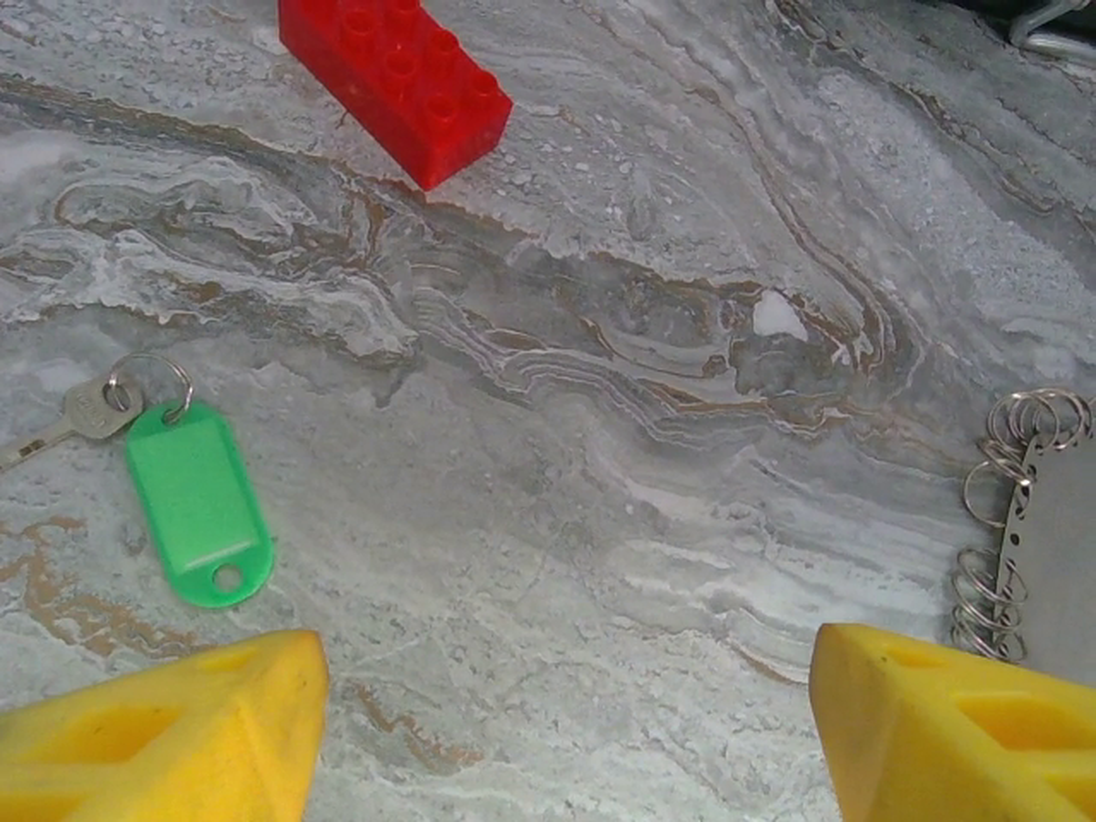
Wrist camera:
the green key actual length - 0.049 m
